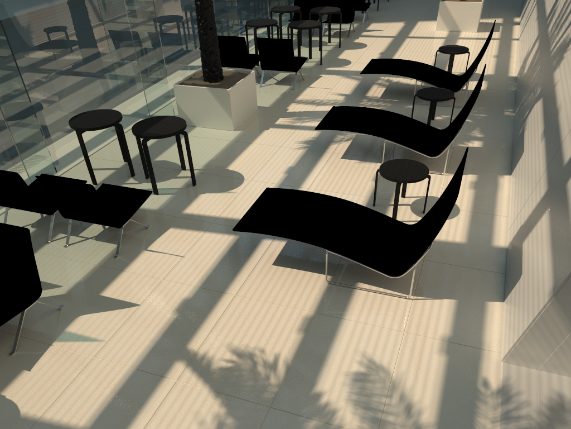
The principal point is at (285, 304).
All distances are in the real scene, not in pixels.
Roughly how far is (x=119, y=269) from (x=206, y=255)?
923mm

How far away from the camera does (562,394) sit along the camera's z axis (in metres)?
3.71

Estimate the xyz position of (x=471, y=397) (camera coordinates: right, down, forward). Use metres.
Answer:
(1.42, 0.71, 3.72)

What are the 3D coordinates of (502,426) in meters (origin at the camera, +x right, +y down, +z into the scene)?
(1.57, 0.88, 3.52)

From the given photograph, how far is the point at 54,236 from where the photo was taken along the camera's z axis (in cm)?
568

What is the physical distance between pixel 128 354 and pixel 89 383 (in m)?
0.40

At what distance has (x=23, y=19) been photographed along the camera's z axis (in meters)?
5.85

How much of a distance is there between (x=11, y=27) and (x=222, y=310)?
439 centimetres

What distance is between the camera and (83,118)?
21.0 feet

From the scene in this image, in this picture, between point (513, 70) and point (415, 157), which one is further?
point (513, 70)

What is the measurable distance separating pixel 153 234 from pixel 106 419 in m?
2.57

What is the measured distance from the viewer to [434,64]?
1023cm

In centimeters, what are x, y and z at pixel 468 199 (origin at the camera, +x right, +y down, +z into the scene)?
(224, -129, 597)

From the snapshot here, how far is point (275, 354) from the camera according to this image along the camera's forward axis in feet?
13.6

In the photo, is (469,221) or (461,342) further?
(469,221)

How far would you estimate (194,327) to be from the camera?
443 centimetres

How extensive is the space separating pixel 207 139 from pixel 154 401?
5.13m

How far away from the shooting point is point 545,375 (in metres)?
3.86

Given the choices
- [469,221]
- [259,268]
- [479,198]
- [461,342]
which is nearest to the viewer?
[461,342]

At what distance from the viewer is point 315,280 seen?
4886mm

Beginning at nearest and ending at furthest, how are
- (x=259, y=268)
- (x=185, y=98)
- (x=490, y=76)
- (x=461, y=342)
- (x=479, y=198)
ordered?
(x=461, y=342)
(x=259, y=268)
(x=479, y=198)
(x=185, y=98)
(x=490, y=76)

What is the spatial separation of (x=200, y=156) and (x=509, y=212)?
4323 mm

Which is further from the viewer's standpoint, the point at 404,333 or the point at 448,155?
the point at 448,155
